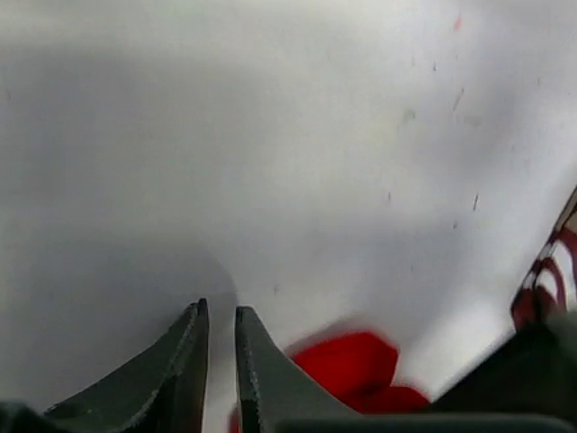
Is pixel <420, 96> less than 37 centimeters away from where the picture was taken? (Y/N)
Y
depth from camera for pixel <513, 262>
28.1 centimeters
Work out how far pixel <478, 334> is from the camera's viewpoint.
27.6 centimeters
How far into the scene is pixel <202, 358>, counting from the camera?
11.7 centimeters
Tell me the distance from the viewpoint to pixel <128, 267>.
13.0 centimeters
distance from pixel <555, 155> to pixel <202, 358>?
23.5 centimeters
